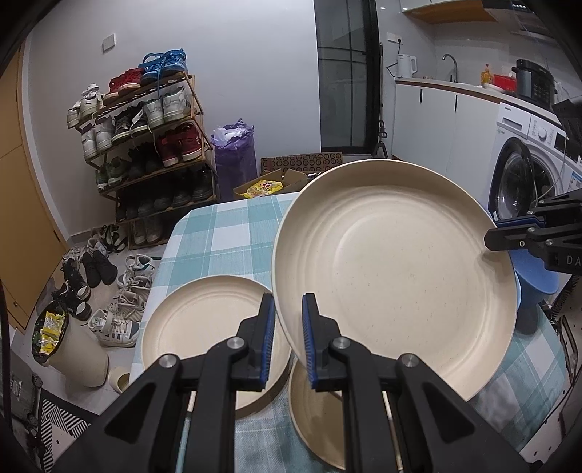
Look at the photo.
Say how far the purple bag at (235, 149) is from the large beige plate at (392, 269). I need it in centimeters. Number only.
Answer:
84.0
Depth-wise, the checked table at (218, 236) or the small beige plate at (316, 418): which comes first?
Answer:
small beige plate
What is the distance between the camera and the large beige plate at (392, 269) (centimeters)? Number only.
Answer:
15.5
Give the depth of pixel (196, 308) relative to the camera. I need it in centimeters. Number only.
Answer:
28.8
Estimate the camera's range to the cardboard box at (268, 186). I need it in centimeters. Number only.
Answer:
96.9
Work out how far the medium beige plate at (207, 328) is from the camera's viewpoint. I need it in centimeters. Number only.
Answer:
26.8
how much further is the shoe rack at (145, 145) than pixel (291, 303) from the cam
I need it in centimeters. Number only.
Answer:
77.9
